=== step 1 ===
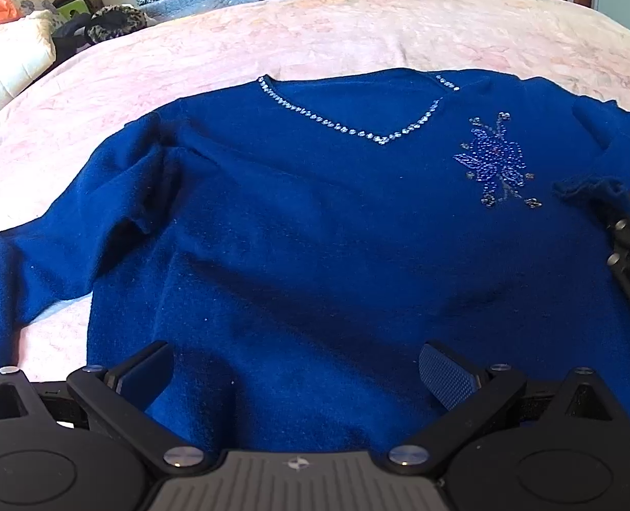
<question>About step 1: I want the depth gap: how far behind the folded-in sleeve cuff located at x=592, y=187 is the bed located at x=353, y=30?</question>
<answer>The bed located at x=353, y=30 is 10.1 in farther back.</answer>
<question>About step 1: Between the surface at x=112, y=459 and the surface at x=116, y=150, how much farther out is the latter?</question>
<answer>Something like 9.2 in.</answer>
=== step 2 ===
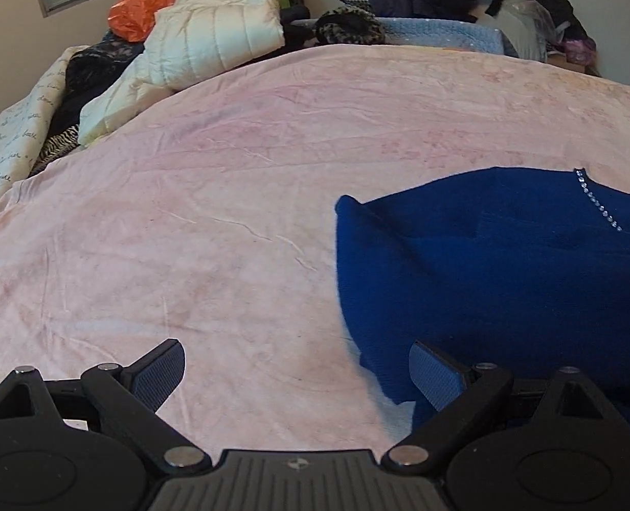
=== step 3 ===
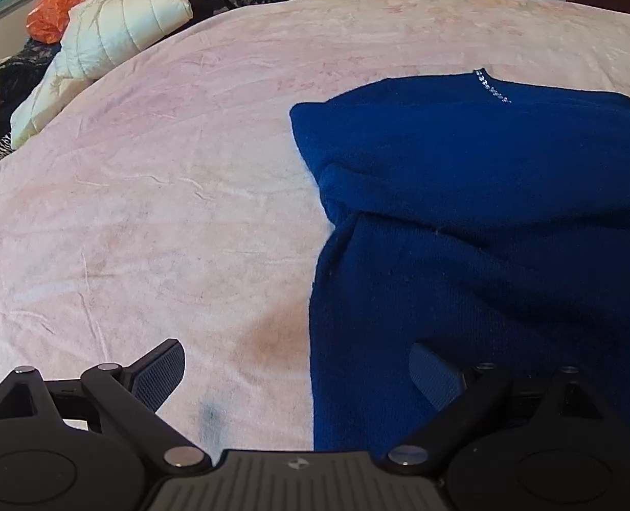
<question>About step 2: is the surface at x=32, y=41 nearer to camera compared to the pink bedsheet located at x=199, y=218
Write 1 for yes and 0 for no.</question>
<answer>0</answer>
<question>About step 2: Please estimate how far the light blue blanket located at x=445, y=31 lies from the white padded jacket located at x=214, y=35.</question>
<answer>It's about 21.7 in.</answer>
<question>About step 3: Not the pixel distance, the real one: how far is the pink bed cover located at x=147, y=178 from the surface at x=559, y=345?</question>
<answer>Around 12.1 in.</answer>
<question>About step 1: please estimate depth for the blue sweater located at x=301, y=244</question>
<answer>The camera is 9.3 in from the blue sweater located at x=301, y=244.</answer>
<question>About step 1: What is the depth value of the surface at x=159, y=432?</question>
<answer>2.6 in from the camera.</answer>
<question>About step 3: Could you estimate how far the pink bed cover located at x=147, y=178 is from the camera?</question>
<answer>The pink bed cover located at x=147, y=178 sits about 11.6 in away.</answer>
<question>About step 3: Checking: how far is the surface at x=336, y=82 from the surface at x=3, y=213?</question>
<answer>Somewhere around 14.8 in.</answer>
